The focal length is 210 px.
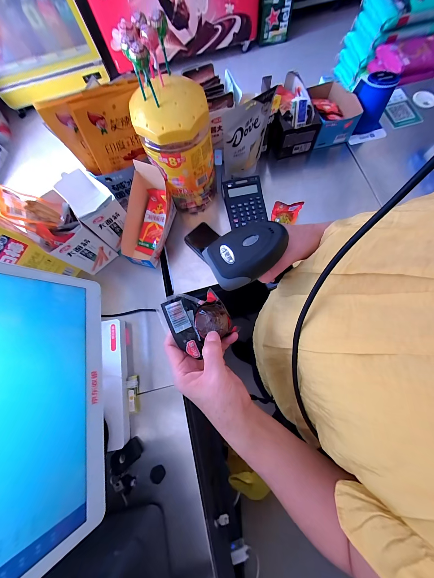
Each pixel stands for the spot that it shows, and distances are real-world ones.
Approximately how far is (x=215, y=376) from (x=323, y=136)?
706 millimetres

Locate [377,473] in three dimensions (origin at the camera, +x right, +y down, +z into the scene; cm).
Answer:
(11.1, 12.6, 14.3)

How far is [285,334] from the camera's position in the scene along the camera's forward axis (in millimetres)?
247

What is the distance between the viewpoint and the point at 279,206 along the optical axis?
22.63 inches

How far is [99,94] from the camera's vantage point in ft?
1.23

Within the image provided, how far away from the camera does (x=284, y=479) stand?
227mm

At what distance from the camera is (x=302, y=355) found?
0.21m

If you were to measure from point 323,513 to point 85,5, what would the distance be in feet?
9.77

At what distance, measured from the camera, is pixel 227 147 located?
0.49 metres

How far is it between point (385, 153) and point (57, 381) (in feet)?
3.07

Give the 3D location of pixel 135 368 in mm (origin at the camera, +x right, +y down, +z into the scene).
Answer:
(-181, 179, 494)

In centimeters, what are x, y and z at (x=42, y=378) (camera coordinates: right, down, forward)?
(-24.7, 12.7, 31.9)

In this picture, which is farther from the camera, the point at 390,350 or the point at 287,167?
the point at 287,167

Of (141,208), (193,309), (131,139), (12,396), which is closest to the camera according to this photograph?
(193,309)

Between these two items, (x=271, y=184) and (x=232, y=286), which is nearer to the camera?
(x=232, y=286)

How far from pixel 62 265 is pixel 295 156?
69.2 centimetres

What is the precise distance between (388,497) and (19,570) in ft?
1.25

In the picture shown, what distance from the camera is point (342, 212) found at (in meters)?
0.58

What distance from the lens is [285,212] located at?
538 millimetres

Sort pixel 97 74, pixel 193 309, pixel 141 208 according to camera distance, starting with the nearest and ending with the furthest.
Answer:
1. pixel 193 309
2. pixel 141 208
3. pixel 97 74

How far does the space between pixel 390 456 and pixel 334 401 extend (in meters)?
0.05

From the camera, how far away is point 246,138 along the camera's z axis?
1.637 ft

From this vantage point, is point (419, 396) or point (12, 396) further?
point (12, 396)
